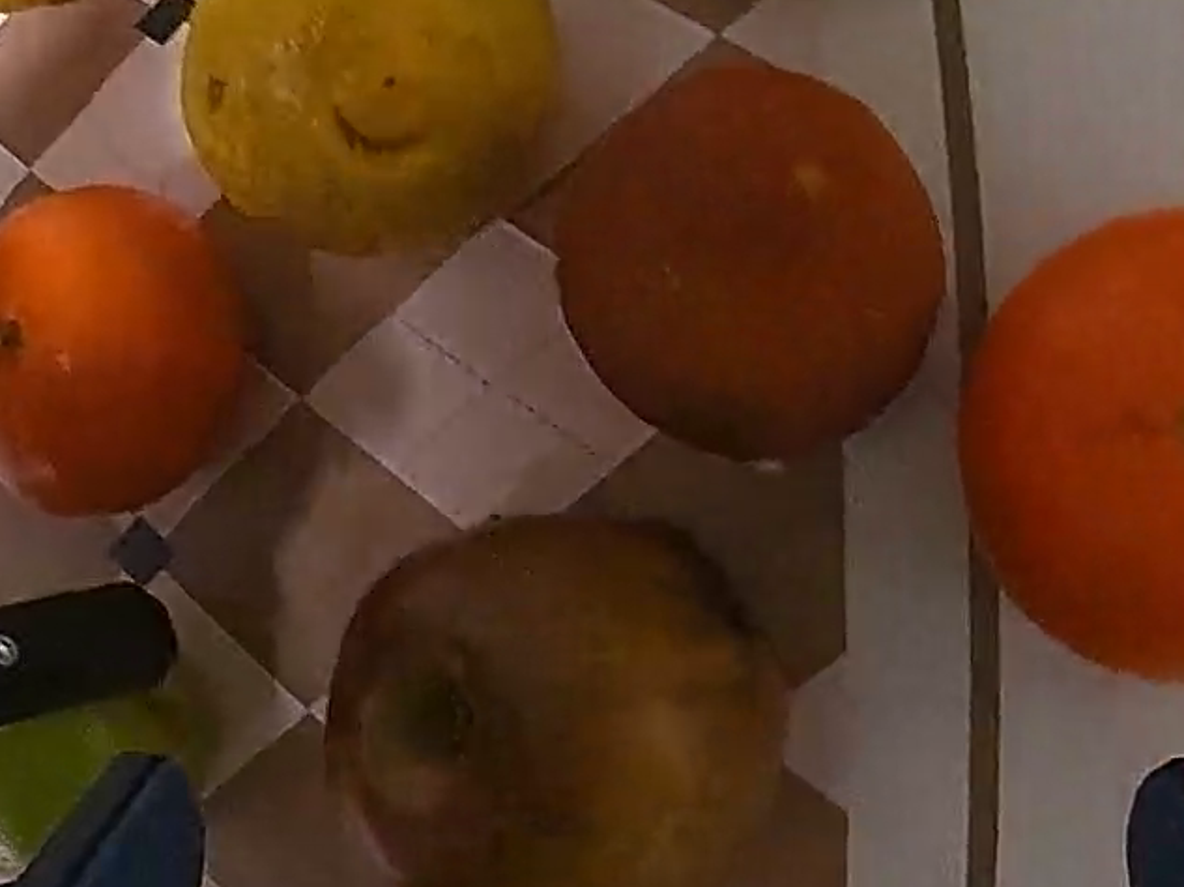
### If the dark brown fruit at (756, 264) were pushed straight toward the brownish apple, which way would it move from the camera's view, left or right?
left

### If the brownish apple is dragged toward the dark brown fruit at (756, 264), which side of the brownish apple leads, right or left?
right

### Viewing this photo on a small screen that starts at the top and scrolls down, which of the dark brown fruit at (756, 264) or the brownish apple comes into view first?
the dark brown fruit

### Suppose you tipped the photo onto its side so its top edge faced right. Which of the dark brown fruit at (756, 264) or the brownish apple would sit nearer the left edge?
the brownish apple

